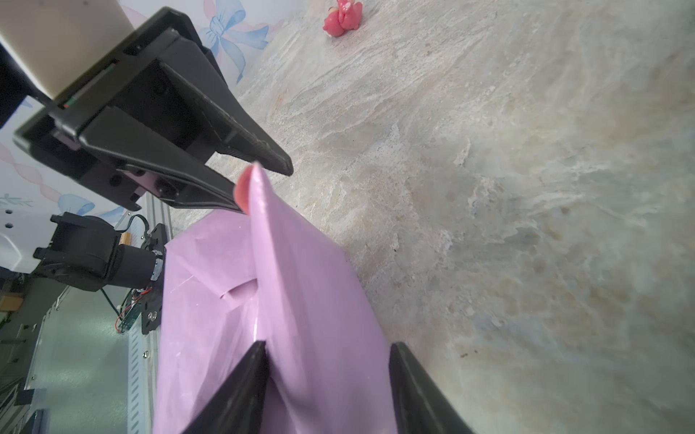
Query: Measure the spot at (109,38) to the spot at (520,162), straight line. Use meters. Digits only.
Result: 0.271
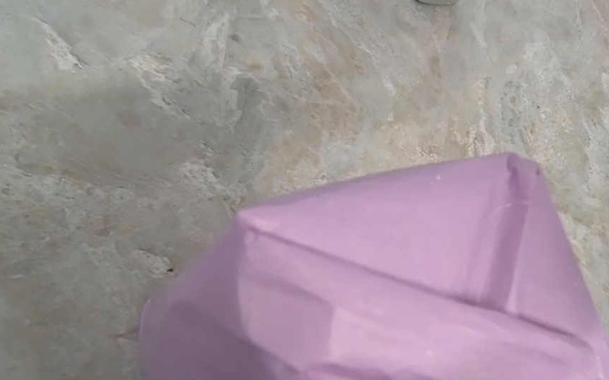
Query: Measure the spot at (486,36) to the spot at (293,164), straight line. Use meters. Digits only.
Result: 0.224
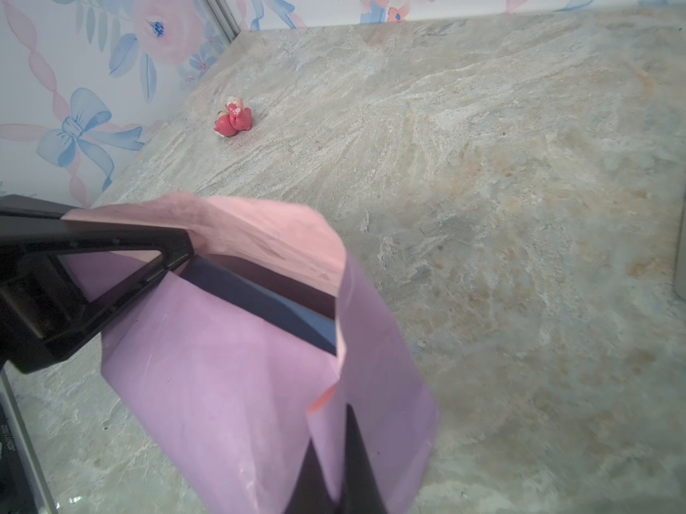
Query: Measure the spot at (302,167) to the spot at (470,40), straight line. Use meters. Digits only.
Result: 0.270
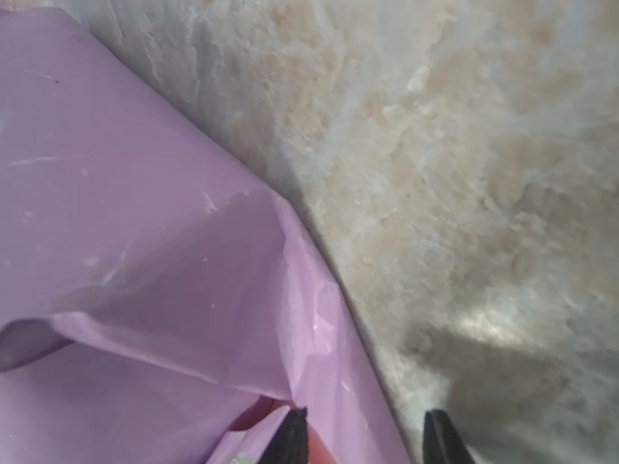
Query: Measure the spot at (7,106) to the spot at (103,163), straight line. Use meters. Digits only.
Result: 0.041
